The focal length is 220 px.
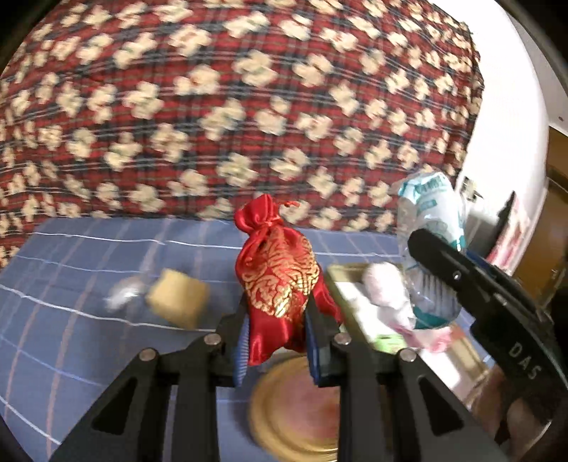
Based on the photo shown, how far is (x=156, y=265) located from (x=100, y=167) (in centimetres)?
24.5

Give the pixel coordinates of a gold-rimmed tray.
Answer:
(346, 277)

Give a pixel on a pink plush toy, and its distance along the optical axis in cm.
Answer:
(385, 288), 31.4 cm

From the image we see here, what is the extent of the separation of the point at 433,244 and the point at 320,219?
1.494 feet

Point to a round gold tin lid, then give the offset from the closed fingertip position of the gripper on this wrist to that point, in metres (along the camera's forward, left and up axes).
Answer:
[295, 408], offset (0.006, -0.014, -0.097)

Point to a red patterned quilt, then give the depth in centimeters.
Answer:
[231,106], 32.3 centimeters

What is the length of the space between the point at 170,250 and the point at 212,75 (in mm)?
317

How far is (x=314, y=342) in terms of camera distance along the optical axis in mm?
79

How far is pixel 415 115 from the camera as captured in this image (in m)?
0.42

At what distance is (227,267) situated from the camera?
351 millimetres

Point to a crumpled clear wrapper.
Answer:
(122,293)

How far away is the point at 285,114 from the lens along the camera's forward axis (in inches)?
14.16

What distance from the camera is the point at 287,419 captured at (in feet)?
0.42

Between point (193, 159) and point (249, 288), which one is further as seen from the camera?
point (193, 159)

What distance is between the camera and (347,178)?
19.32 inches

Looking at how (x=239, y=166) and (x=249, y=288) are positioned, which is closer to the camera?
(x=249, y=288)

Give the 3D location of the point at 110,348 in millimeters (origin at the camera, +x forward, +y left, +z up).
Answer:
(171, 191, -121)

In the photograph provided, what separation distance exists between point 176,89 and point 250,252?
0.35 meters

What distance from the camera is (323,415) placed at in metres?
0.13

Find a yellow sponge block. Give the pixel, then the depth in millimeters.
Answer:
(178, 296), 228 millimeters

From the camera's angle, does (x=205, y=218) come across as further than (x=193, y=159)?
Yes

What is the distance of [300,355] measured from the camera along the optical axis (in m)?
0.19

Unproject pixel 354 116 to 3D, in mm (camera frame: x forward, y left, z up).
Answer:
(395, -167, 276)
